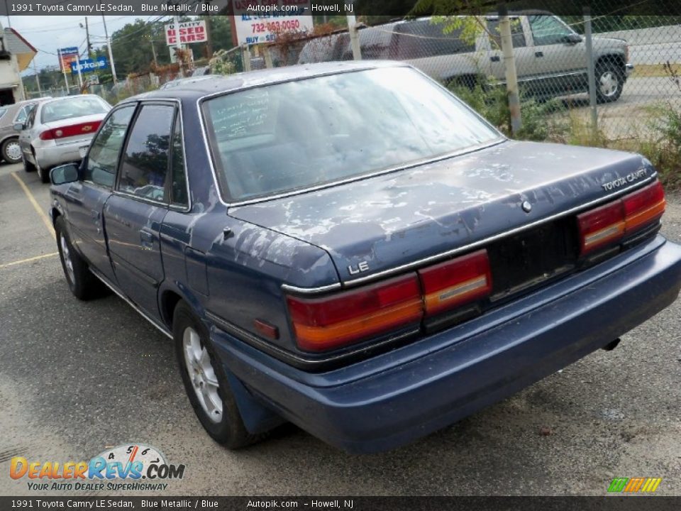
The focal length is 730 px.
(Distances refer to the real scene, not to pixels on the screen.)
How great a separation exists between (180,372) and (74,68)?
68.1 m

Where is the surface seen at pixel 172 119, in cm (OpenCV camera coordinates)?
(-84, -68, 362)

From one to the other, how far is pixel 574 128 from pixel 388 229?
18.7 ft

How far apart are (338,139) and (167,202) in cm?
88

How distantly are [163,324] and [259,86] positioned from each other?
4.41 feet

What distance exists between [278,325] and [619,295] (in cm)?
137

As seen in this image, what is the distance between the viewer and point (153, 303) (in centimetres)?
384

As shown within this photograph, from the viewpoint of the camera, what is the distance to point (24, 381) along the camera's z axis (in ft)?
14.9

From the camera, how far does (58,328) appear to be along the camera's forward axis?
17.9 feet

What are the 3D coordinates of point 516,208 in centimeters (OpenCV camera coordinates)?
(65, -18, 270)

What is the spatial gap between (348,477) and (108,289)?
12.0 feet

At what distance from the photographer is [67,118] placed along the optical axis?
14117 millimetres

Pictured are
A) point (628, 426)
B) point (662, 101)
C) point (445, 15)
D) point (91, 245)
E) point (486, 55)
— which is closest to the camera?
point (628, 426)

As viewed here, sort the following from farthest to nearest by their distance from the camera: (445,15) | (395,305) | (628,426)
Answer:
(445,15)
(628,426)
(395,305)

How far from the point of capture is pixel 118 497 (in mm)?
3209

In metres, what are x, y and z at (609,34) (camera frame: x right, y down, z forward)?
(3.29, -2.70, 8.88)

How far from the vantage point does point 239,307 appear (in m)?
2.78

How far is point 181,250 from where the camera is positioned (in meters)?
3.19

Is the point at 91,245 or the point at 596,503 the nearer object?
the point at 596,503

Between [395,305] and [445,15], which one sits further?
[445,15]

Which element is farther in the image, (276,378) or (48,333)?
(48,333)

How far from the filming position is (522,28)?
11.3m

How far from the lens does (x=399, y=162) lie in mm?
3373
